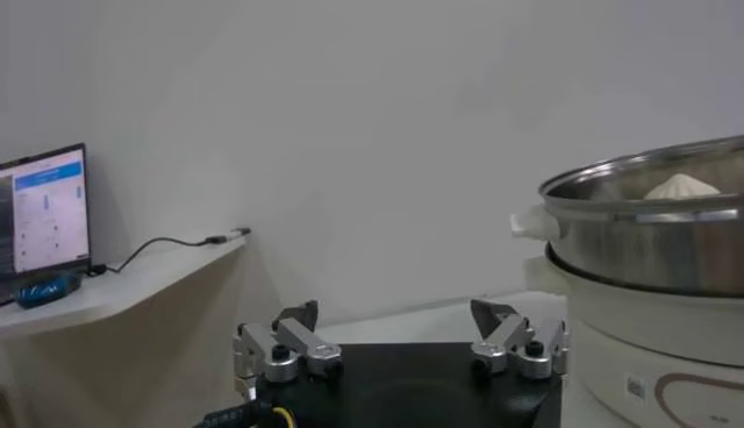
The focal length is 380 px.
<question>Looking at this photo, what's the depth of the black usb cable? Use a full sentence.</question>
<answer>The black usb cable lies at roughly 64.7 centimeters from the camera.</answer>
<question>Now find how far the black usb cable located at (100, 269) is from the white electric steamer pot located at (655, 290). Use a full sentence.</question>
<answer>The real-world distance between the white electric steamer pot located at (655, 290) and the black usb cable located at (100, 269) is approximately 77.3 centimeters.</answer>
